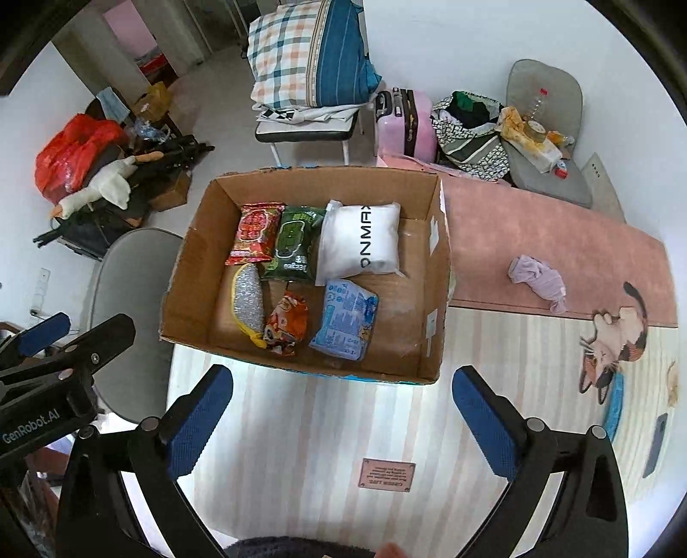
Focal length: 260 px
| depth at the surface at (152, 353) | 37.7 centimetres |
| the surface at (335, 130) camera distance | 85.6 centimetres |
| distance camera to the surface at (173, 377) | 36.9 centimetres |
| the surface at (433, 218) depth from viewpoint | 31.9 centimetres |
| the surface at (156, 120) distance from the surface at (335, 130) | 141.5 centimetres |
